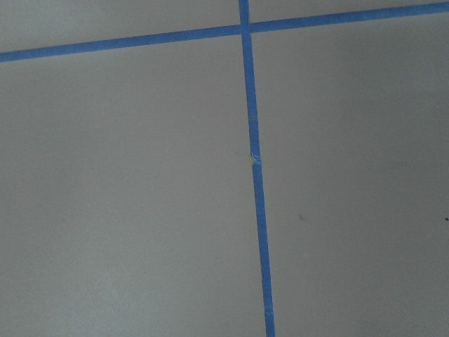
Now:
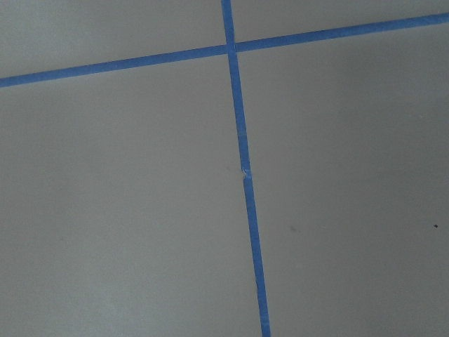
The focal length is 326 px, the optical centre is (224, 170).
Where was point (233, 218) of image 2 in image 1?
[240, 205]
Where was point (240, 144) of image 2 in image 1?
[250, 128]
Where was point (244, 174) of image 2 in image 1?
[253, 160]
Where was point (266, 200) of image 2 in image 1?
[275, 187]
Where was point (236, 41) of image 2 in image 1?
[250, 21]
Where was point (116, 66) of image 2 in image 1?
[125, 43]
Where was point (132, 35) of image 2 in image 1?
[142, 11]
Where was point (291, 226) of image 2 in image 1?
[300, 215]
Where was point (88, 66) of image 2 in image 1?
[96, 42]
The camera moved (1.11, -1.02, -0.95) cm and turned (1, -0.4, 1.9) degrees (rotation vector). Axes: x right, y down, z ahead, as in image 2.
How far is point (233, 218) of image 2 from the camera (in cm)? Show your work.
In image 1: (240, 205)
Lens distortion: small
Without the rotation = (240, 205) rotated by (-1, 0.4, -1.9) degrees = (244, 210)
Disparity in x = 244 − 233 = 11 px
Pixels from centre = 244 − 224 = 20 px
Depth = (focal length × move right − pixels from centre × move ahead) / disparity = (326 × 1.11 − 20 × (-0.95)) / 11 = (361.86 − (-19)) / 11 = 380.86 / 11 = 34.6 cm
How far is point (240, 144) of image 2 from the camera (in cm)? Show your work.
In image 1: (250, 128)
Lens distortion: small
Without the rotation = (250, 128) rotated by (-1, 0.4, -1.9) degrees = (251, 133)
Disparity in x = 251 − 240 = 11 px
Pixels from centre = 251 − 224 = 27 px
Depth = (focal length × move right − pixels from centre × move ahead) / disparity = (326 × 1.11 − 27 × (-0.95)) / 11 = (361.86 − (-25.65)) / 11 = 387.51 / 11 = 35.2 cm
